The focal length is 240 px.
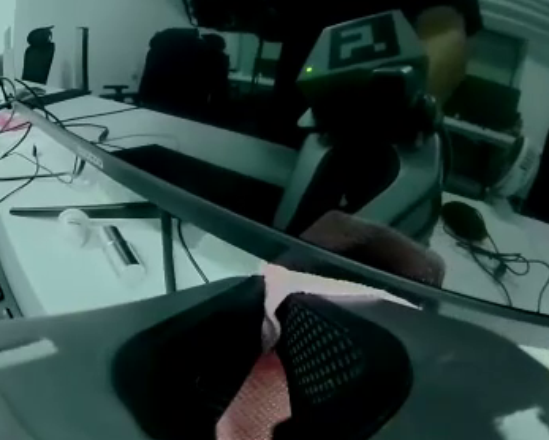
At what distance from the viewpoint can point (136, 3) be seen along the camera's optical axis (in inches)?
85.29

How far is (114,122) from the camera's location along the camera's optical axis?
0.560 m

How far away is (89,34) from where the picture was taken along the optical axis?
6.458 feet

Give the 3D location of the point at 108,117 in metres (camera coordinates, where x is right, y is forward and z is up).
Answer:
(-0.505, 0.586, 0.281)

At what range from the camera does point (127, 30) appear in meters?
2.341

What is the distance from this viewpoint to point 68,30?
67.95 inches

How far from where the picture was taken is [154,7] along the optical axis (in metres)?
2.396

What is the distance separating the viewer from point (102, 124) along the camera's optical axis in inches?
21.28

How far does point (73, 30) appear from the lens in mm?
1774

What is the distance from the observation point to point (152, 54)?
213.5cm
